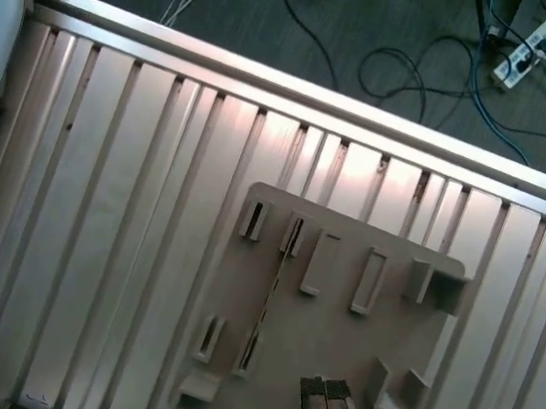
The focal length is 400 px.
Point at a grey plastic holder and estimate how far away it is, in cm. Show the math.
Position in the image: (317, 293)
Edge pixels: (204, 297), (428, 386)
Size in pixels = sqrt((428 - 204)^2 + (386 - 297)^2) = 241 px
Real size ≈ 20.3 cm
Distance = focal length * real size / size in pixels = 400 * 20.3 / 241 = 33.7 cm
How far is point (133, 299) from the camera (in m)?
0.354
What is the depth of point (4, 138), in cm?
34.7
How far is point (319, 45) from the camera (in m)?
1.174
